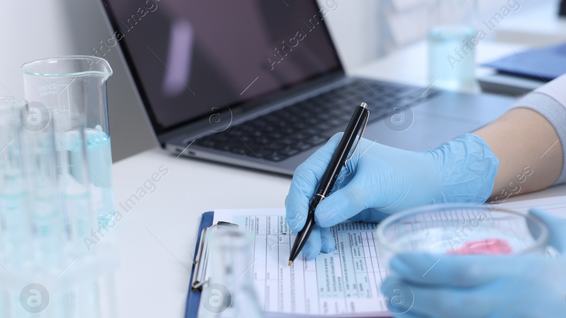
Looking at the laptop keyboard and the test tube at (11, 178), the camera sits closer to the test tube.
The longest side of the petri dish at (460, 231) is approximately 9.5 centimetres.
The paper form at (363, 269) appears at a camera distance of 66.2 centimetres.
